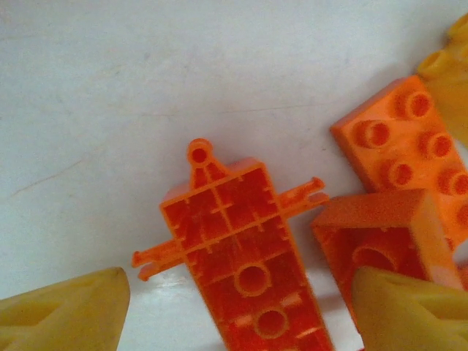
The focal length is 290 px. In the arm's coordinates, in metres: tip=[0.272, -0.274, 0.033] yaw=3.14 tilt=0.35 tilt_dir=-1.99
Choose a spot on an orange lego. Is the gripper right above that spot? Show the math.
Orange lego: pixel (382, 224)
Where the gripper would land: (239, 282)
Offset right in the image ≈ 0.040 m
Offset up in the image ≈ 0.022 m
Image right, in the arm's axes = (cos(yaw), sin(yaw)) = (cos(3.14), sin(3.14)) = (-1.000, 0.002)
Image up, in the arm's axes = (-sin(yaw), cos(yaw)) = (-0.002, -1.000)
Move = offset right × image right + offset up × image up = 0.040 × (-1.000, 0.002) + 0.022 × (-0.002, -1.000) = (-0.040, -0.022) m
New position = tip + move = (0.272, -0.274) + (-0.040, -0.022) = (0.232, -0.296) m
Length of the move = √((-0.040)² + (-0.022)²) = 0.046 m
Lined up (within 0.02 m)? 0.046 ≥ 0.02, so no
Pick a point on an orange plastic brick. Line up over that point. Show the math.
Orange plastic brick: pixel (227, 217)
Where the gripper would land: (239, 282)
Offset right in the image ≈ -0.004 m
Offset up in the image ≈ 0.024 m
Image right, in the arm's axes = (cos(yaw), sin(yaw)) = (cos(3.14), sin(3.14)) = (-1.000, 0.002)
Image up, in the arm's axes = (-sin(yaw), cos(yaw)) = (-0.002, -1.000)
Move = offset right × image right + offset up × image up = -0.004 × (-1.000, 0.002) + 0.024 × (-0.002, -1.000) = (0.004, -0.024) m
New position = tip + move = (0.272, -0.274) + (0.004, -0.024) = (0.276, -0.298) m
Length of the move = √(0.004² + (-0.024)²) = 0.024 m
Already lined up (within 0.02 m)? 0.024 ≥ 0.02, so no
